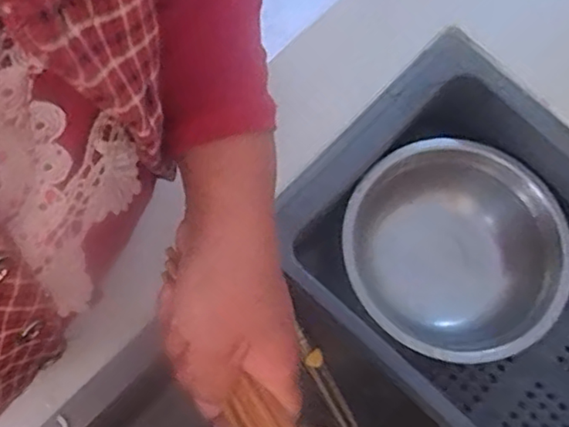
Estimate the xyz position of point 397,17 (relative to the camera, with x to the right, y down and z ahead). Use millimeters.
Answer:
(242, -430, 1459)

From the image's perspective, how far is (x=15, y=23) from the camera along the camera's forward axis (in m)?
0.163

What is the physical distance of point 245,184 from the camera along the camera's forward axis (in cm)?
30.0

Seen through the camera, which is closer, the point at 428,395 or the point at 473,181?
the point at 428,395

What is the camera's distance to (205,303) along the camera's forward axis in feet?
0.980

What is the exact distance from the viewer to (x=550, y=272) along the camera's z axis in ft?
1.748

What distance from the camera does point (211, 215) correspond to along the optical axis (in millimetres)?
298

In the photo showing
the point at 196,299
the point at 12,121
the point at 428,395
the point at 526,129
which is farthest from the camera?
the point at 526,129

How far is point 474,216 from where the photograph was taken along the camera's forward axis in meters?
0.579

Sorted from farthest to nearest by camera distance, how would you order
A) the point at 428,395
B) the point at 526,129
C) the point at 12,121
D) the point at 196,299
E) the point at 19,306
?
the point at 526,129
the point at 428,395
the point at 196,299
the point at 19,306
the point at 12,121

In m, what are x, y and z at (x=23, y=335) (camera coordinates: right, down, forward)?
(-0.129, 0.060, 0.282)

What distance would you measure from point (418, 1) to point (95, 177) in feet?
4.165

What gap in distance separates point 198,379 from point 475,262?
35.7cm

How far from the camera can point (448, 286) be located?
59.7 cm

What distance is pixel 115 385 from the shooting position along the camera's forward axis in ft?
1.396

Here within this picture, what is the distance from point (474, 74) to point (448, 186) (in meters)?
0.097

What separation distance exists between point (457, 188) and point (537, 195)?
63 mm

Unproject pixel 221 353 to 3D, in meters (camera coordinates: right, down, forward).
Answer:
(-0.032, 0.071, 0.302)

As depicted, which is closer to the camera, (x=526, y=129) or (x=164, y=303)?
(x=164, y=303)

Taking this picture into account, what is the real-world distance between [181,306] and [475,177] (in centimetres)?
35.1

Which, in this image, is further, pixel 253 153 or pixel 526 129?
pixel 526 129

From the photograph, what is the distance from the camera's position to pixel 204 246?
298 mm

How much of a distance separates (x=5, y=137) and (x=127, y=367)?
0.820 feet
